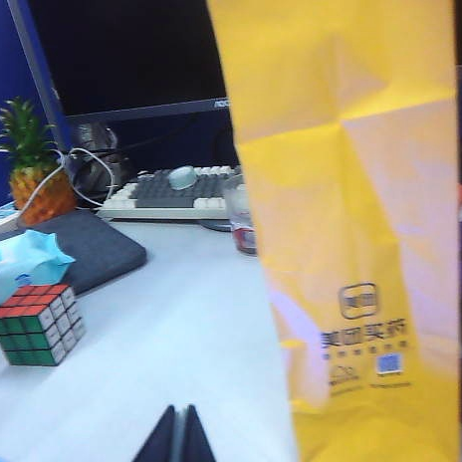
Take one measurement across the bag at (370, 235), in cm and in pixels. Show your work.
True span ≈ 9.4 cm
Edges: (257, 237), (458, 234)
Span in the image = √((458 - 257)² + (237 - 234)²) = 201 px
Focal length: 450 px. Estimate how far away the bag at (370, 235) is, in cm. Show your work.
Distance = focal length × true span / span in the image = 450 × 9.4 / 201 = 21.0 cm
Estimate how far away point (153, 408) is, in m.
0.364
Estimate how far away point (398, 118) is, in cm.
19.6
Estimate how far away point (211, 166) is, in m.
0.864
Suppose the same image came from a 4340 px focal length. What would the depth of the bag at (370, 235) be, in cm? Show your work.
Distance = focal length × true span / span in the image = 4340 × 9.4 / 201 = 203.0 cm
